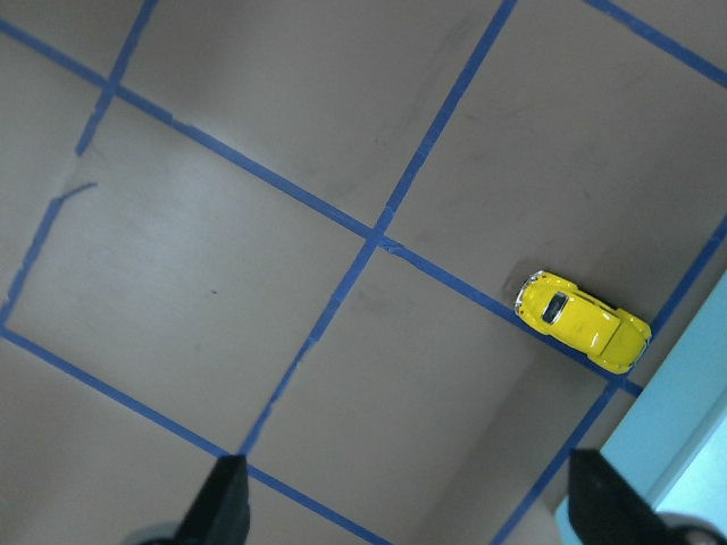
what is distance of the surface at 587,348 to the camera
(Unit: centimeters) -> 40.6cm or so.
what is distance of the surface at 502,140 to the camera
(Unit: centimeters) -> 41.9cm or so.
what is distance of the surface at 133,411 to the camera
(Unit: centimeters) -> 47.4cm or so.
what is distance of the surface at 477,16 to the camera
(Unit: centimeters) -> 40.4cm or so.
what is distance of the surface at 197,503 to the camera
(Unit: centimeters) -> 11.7cm or so.
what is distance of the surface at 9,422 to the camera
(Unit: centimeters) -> 48.1cm or so.
